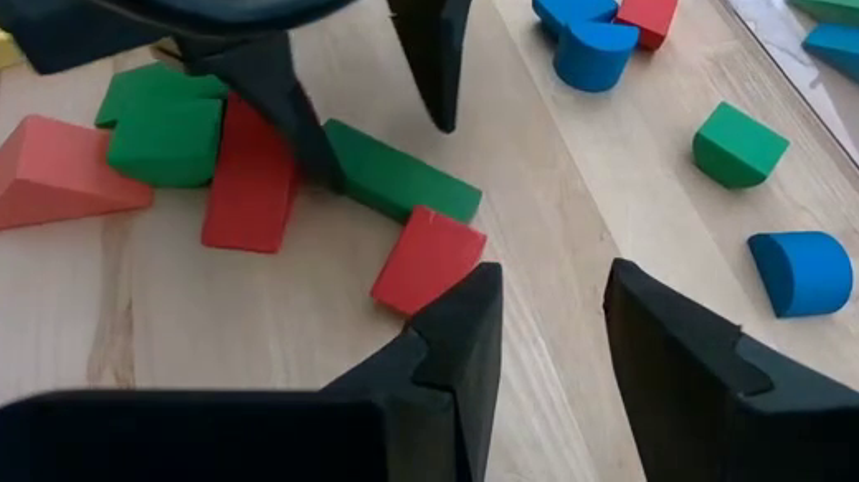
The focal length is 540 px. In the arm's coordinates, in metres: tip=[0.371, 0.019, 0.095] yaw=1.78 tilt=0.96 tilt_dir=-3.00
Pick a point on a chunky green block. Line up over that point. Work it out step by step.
Chunky green block: pixel (161, 131)
Going straight down, the gripper lands at: (513, 398)
Offset right in the image ≈ -0.141 m
Offset up in the image ≈ 0.089 m
Image right, in the arm's axes = (cos(yaw), sin(yaw)) = (cos(1.78), sin(1.78)) = (-0.208, 0.978)
Image up, in the arm's axes = (-sin(yaw), cos(yaw)) = (-0.978, -0.208)
Move = offset right × image right + offset up × image up = -0.141 × (-0.208, 0.978) + 0.089 × (-0.978, -0.208) = (-0.058, -0.156) m
Target = tip + move = (0.371, 0.019) + (-0.058, -0.156) = (0.313, -0.137) m
Distance to move = √((-0.058)² + (-0.156)²) = 0.166 m
Lined up before the move (within 0.02 m)? 0.166 ≥ 0.02, so no
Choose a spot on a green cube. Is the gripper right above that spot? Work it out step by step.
Green cube: pixel (740, 146)
Going straight down, the gripper lands at: (513, 398)
Offset right in the image ≈ 0.107 m
Offset up in the image ≈ 0.112 m
Image right, in the arm's axes = (cos(yaw), sin(yaw)) = (cos(1.78), sin(1.78)) = (-0.208, 0.978)
Image up, in the arm's axes = (-sin(yaw), cos(yaw)) = (-0.978, -0.208)
Move = offset right × image right + offset up × image up = 0.107 × (-0.208, 0.978) + 0.112 × (-0.978, -0.208) = (-0.132, 0.081) m
Target = tip + move = (0.371, 0.019) + (-0.132, 0.081) = (0.239, 0.100) m
Distance to move = √((-0.132)² + 0.081²) = 0.155 m
Lined up (within 0.02 m)? 0.155 ≥ 0.02, so no
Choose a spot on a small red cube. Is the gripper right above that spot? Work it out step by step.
Small red cube: pixel (646, 10)
Going straight down, the gripper lands at: (513, 398)
Offset right in the image ≈ 0.072 m
Offset up in the image ≈ 0.200 m
Image right, in the arm's axes = (cos(yaw), sin(yaw)) = (cos(1.78), sin(1.78)) = (-0.208, 0.978)
Image up, in the arm's axes = (-sin(yaw), cos(yaw)) = (-0.978, -0.208)
Move = offset right × image right + offset up × image up = 0.072 × (-0.208, 0.978) + 0.200 × (-0.978, -0.208) = (-0.211, 0.029) m
Target = tip + move = (0.371, 0.019) + (-0.211, 0.029) = (0.160, 0.048) m
Distance to move = √((-0.211)² + 0.029²) = 0.213 m
Lined up (within 0.02 m)? 0.213 ≥ 0.02, so no
